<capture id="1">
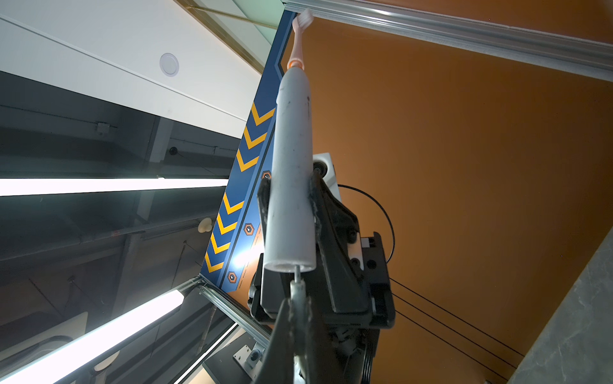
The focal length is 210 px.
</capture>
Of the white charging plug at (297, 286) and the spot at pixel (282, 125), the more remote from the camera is the spot at pixel (282, 125).
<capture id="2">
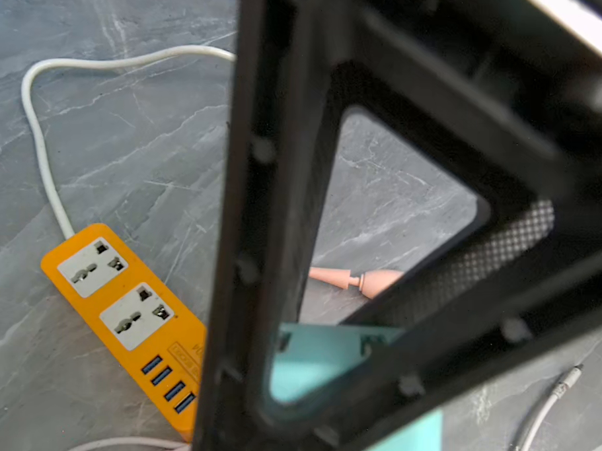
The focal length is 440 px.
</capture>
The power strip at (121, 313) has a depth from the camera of 285 millimetres.
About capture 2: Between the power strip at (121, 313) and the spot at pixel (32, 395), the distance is 76 millimetres.
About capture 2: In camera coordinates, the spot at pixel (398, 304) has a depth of 92 millimetres.
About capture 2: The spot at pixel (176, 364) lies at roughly 265 millimetres from the camera.
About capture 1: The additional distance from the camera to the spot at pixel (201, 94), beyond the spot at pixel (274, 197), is 1615 millimetres.
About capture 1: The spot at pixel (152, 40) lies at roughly 1253 millimetres from the camera.
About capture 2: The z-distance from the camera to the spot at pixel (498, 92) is 48 millimetres.
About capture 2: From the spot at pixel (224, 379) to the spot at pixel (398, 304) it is 44 millimetres.
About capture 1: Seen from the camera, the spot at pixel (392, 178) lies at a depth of 622 millimetres.
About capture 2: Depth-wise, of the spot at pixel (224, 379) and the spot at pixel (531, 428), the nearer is the spot at pixel (224, 379).
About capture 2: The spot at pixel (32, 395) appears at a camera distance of 288 millimetres.
